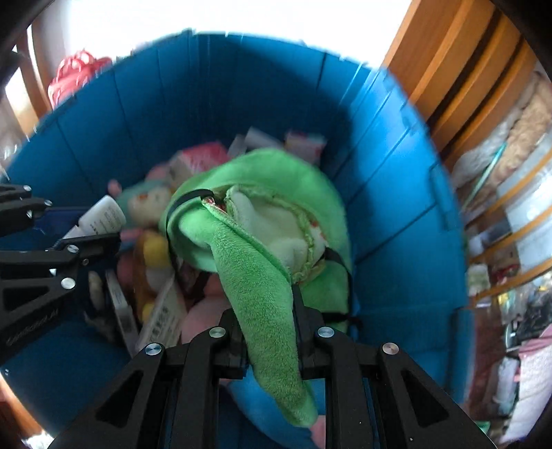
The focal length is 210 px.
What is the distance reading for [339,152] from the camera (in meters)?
0.373

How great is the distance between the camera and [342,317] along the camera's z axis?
0.506ft

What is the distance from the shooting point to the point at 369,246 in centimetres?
20.2

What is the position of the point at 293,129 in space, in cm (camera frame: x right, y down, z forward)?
(4.8, -24.2, 44.3)

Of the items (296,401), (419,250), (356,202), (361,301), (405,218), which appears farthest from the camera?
(356,202)

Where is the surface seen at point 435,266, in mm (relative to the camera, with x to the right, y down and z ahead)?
(110, 21, 111)

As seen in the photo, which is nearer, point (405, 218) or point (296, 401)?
point (296, 401)

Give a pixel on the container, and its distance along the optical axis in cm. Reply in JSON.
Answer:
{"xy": [389, 214], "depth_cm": 18.1}

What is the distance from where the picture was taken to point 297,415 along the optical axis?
2.47 inches

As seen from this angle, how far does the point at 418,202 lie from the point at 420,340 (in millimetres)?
105

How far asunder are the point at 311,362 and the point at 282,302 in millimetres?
29

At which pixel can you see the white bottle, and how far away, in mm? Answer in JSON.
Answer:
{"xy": [104, 214], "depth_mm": 109}

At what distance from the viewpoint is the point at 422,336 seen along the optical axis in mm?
101

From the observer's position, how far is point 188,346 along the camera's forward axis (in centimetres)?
6.8

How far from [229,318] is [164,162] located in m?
0.383

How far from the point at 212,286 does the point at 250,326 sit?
0.114m

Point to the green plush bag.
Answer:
(262, 221)

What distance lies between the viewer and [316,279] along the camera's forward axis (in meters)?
0.158

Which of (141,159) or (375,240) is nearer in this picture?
(375,240)

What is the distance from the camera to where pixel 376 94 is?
25.4 centimetres
